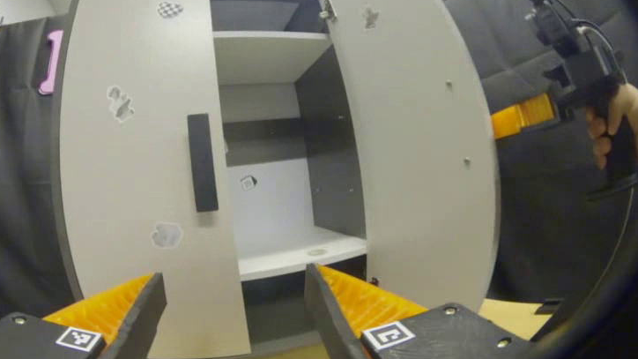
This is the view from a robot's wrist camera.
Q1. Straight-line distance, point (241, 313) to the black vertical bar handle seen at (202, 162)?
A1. Approximately 28.2 cm.

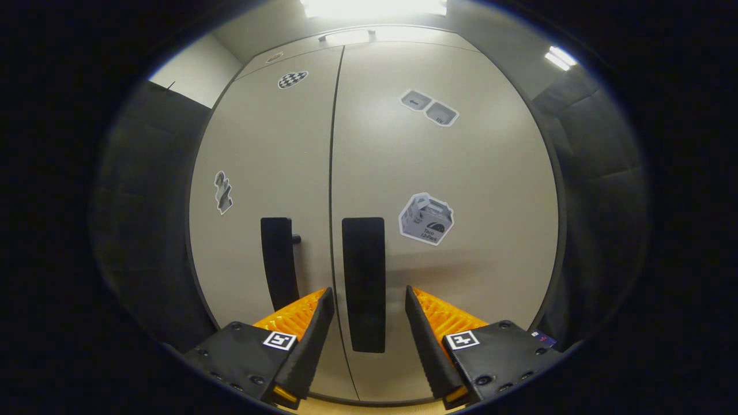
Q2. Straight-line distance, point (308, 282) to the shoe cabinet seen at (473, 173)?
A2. Approximately 19.9 cm.

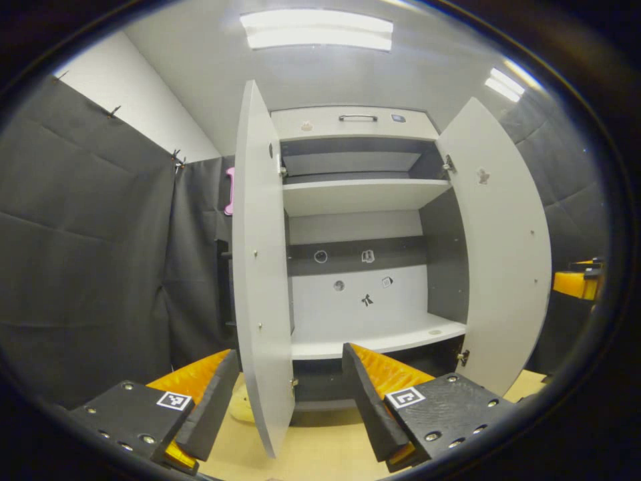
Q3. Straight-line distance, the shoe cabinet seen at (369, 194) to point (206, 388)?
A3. Approximately 57.0 cm.

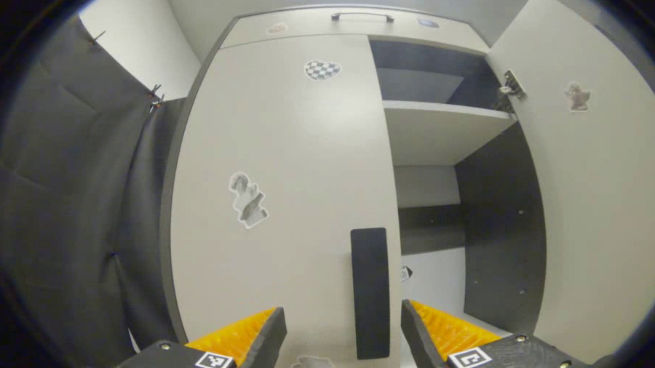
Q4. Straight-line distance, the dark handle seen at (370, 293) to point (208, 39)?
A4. Approximately 247.4 cm.

